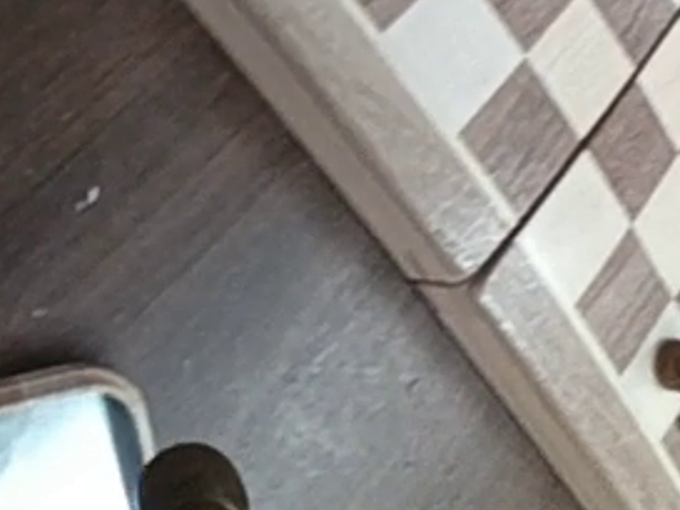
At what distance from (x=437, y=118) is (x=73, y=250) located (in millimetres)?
88

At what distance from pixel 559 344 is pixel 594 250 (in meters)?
0.03

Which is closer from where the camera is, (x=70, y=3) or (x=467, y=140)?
(x=70, y=3)

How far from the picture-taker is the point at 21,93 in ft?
0.56

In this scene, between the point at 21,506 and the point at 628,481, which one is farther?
the point at 628,481

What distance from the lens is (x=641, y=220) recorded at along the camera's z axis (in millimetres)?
227

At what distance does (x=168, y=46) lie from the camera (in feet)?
0.61

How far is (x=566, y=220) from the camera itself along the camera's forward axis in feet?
0.70

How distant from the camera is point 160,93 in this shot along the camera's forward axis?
0.612 feet

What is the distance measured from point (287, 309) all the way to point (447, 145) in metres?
0.06

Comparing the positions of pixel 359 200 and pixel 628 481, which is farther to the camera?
pixel 628 481

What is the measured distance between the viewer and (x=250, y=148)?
0.649ft

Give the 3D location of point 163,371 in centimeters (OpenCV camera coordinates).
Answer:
(-4.0, 2.7, 19.0)

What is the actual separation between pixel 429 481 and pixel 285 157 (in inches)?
3.87

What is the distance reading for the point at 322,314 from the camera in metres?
0.21

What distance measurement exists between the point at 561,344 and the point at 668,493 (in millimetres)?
74

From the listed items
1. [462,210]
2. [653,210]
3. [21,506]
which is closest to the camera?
[21,506]

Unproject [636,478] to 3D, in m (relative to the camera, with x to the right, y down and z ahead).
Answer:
(0.088, 0.067, 0.233)

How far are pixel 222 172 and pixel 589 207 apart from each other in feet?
0.32

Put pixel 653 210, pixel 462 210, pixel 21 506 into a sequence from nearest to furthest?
pixel 21 506 < pixel 462 210 < pixel 653 210

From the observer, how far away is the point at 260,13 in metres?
0.17

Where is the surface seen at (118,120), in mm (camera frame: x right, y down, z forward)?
(-50, -30, 182)

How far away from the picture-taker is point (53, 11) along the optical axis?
173mm
